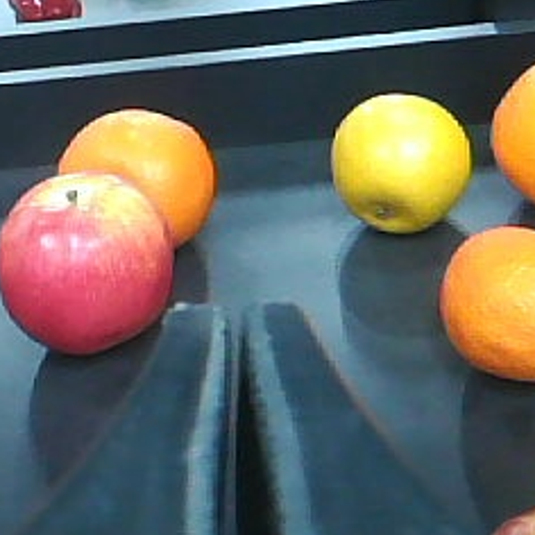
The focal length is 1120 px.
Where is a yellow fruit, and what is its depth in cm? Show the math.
Pixel: (400, 148)
Opposite edges: (332, 163), (470, 163)
Size in pixels = 470 - 332 = 138 px
Real size: about 8.2 cm
Distance from the camera = focal length * real size / size in pixels = 1120 * 8.2 / 138 = 66.6 cm
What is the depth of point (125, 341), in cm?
61.0
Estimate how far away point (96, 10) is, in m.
1.150
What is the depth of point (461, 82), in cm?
80.7
